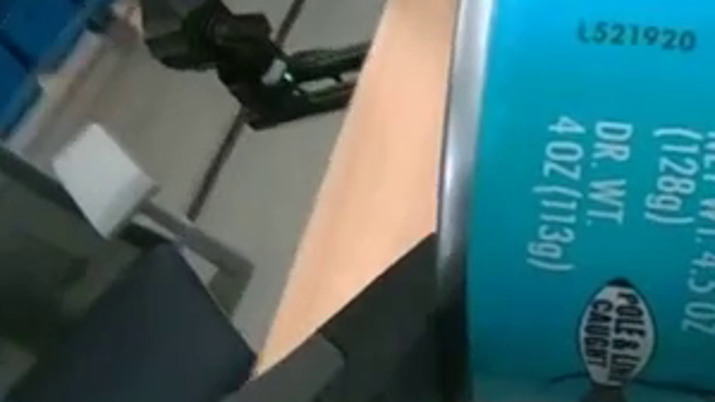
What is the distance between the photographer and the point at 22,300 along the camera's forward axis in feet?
4.116

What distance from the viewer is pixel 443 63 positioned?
17.95 inches

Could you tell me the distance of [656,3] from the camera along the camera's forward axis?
0.225 feet

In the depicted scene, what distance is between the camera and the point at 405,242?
0.393 meters

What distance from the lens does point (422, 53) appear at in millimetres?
473

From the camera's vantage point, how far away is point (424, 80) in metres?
0.458

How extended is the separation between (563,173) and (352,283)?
331 mm

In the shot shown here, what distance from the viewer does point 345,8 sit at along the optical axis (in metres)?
2.592

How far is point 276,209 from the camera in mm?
2246

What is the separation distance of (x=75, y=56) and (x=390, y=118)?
3247 mm

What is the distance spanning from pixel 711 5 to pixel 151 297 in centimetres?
121.8

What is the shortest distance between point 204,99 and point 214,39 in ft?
6.997

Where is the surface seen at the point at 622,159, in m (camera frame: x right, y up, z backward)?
(0.025, 0.004, -0.070)

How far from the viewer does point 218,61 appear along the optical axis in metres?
0.812

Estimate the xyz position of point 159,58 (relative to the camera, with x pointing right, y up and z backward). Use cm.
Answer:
(-19.0, 14.2, -80.0)

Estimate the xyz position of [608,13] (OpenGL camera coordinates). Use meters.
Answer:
(0.024, 0.018, -0.070)

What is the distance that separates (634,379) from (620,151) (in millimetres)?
24

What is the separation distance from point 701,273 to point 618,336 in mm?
11
